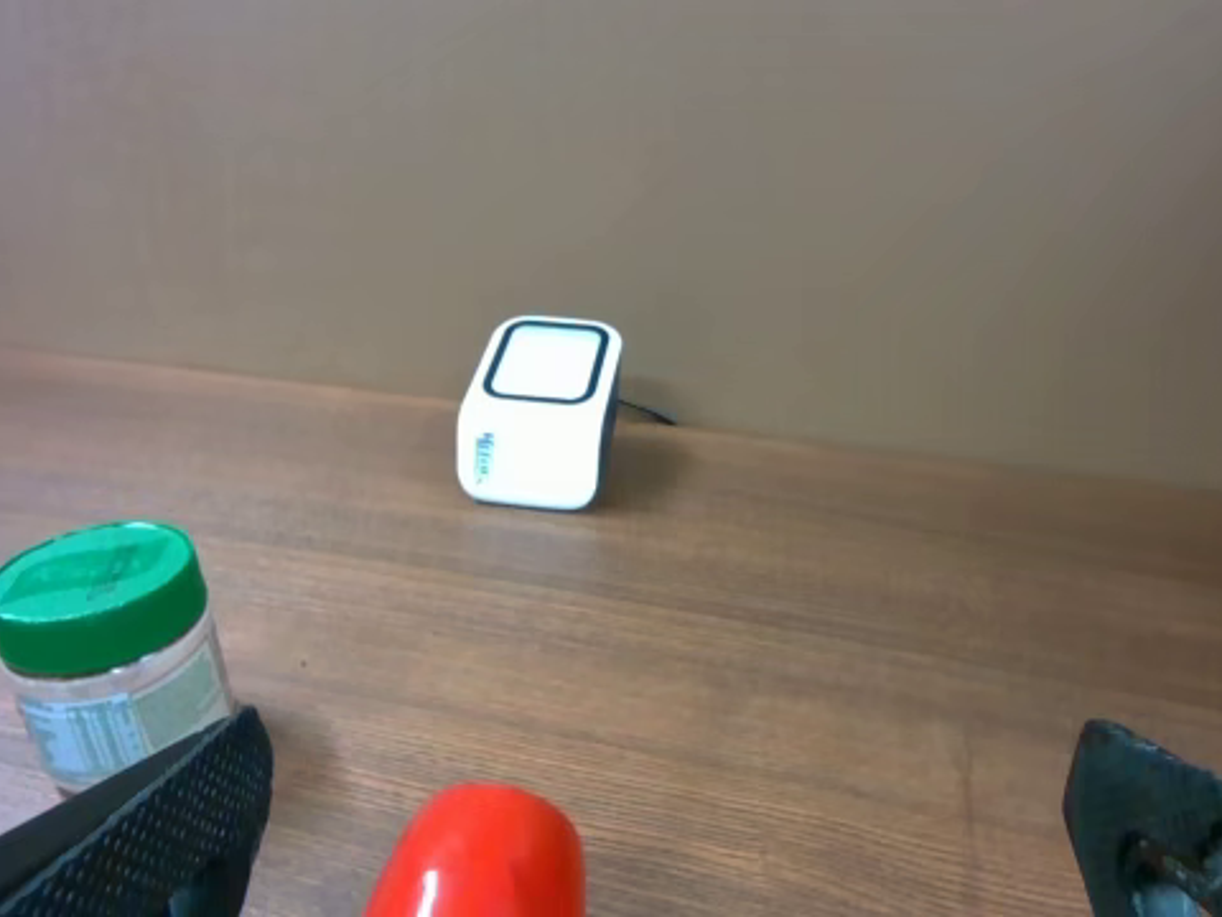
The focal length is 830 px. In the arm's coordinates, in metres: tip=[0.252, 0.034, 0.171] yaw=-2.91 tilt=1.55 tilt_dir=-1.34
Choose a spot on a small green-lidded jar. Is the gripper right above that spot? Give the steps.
Small green-lidded jar: at (98, 599)
Spot straight below the gripper: below the picture
Gap right in the picture ≈ -0.185 m
Gap up in the picture ≈ 0.153 m
Picture right, in the arm's axes = (cos(yaw), sin(yaw)) = (cos(-2.91), sin(-2.91)) = (-0.973, -0.230)
Picture up, in the arm's axes = (-sin(yaw), cos(yaw)) = (0.230, -0.973)
Move = gap right · picture right + gap up · picture up = -0.185 · (-0.973, -0.230) + 0.153 · (0.230, -0.973) = (0.215, -0.106) m
Target = tip + move = (0.252, 0.034) + (0.215, -0.106) = (0.467, -0.072) m
Distance to move = √(0.215² + (-0.106)²) = 0.240 m
Lined up (within 0.02 m)? 0.240 ≥ 0.02, so no
